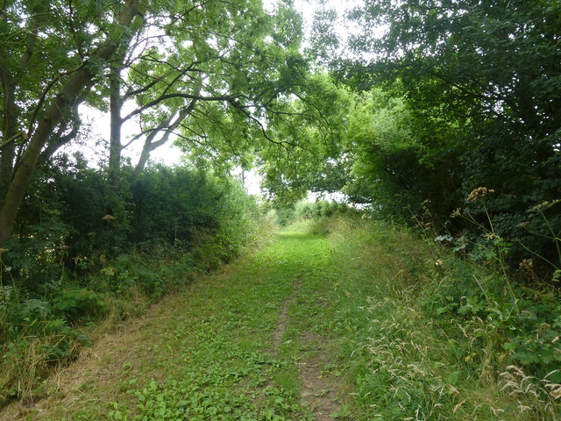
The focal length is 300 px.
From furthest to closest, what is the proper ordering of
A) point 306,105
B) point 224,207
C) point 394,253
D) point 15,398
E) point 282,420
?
point 224,207, point 306,105, point 394,253, point 15,398, point 282,420

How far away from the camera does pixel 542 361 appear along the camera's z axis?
91.1 inches

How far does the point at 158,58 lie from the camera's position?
416 inches

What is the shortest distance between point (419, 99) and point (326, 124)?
435 cm

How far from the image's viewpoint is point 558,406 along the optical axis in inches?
83.3

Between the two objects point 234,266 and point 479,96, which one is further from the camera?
point 234,266

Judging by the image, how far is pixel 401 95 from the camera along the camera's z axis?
20.3 feet

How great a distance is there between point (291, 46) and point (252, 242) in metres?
7.77

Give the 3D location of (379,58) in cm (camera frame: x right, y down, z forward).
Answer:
(196, -300, 596)

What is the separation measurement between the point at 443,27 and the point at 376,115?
4431 mm

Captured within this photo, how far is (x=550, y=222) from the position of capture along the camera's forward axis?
422 centimetres

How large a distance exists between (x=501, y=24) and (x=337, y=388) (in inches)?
205

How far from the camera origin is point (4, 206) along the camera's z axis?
17.1 feet

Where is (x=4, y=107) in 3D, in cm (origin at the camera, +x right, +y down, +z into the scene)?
(-544, -203, 596)

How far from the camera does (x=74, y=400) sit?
3301 millimetres

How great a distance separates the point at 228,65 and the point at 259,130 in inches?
99.0

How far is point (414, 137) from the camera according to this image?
773cm

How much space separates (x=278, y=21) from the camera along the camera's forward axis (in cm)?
898

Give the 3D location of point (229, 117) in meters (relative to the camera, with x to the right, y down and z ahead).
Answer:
(-1.99, -3.62, 11.70)

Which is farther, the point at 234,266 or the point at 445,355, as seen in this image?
the point at 234,266

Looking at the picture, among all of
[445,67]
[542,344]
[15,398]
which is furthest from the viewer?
[445,67]

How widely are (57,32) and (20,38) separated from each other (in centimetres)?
90

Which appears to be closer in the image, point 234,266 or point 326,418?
point 326,418
